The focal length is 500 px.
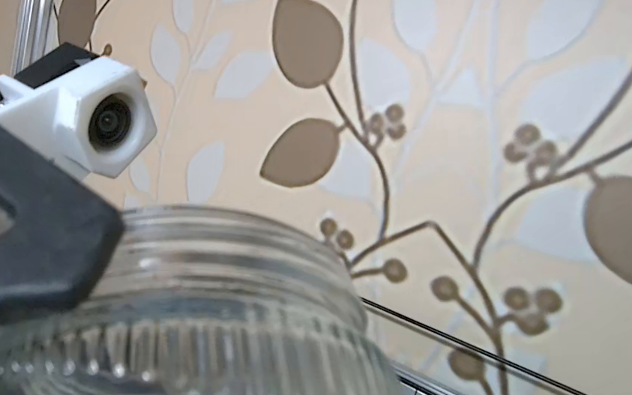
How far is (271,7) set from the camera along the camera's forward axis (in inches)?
20.77

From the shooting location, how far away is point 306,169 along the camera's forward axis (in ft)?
1.667

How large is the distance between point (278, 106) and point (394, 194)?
0.141 m

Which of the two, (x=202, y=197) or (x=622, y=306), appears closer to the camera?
(x=622, y=306)

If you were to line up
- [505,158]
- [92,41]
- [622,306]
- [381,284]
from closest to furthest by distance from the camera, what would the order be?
[622,306]
[505,158]
[381,284]
[92,41]

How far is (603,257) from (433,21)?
202mm

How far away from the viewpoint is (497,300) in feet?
1.431

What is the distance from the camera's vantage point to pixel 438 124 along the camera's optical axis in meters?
0.456

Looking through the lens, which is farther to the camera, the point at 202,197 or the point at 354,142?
the point at 202,197

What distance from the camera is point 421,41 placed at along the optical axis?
46.2 cm

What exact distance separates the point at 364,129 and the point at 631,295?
209mm

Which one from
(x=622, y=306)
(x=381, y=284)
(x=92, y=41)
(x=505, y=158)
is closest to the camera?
(x=622, y=306)

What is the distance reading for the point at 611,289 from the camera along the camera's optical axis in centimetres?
40.9

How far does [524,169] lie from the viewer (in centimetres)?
43.0

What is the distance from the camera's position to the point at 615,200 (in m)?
0.407

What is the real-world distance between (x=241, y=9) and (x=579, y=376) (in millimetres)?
415

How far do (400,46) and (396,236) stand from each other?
0.502 ft

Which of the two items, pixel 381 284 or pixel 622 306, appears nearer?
pixel 622 306

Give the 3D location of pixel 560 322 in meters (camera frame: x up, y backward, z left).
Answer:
(-0.079, -0.420, -0.160)

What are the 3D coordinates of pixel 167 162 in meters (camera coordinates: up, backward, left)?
(0.040, -0.587, 0.178)

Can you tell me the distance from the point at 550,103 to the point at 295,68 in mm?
212

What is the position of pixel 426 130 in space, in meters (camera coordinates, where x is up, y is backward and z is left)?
(0.054, -0.461, -0.085)

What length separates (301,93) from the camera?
511 millimetres
